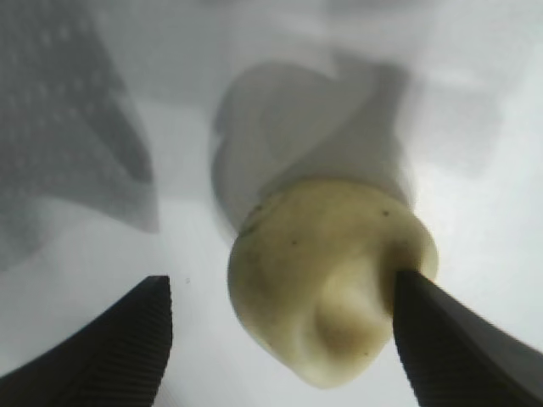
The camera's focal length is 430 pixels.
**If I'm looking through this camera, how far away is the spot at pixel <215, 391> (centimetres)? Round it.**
22 cm.

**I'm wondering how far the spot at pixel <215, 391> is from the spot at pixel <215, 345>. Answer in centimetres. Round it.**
3 cm.

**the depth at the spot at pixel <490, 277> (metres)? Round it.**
0.17 m.

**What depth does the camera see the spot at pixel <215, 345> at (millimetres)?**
199 mm.

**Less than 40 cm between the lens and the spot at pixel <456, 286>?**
Yes.

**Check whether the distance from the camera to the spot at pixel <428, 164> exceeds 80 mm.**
Yes.

